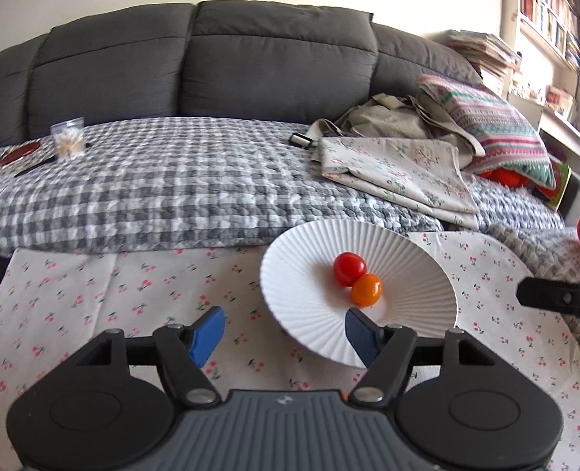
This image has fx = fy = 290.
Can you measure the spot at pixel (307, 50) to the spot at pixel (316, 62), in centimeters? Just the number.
5.0
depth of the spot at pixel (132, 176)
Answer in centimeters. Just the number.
36.5
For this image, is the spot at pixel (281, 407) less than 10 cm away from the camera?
yes
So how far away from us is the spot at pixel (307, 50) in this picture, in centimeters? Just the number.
72.8
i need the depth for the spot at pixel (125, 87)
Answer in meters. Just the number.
0.662
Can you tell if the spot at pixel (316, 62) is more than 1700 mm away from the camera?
no
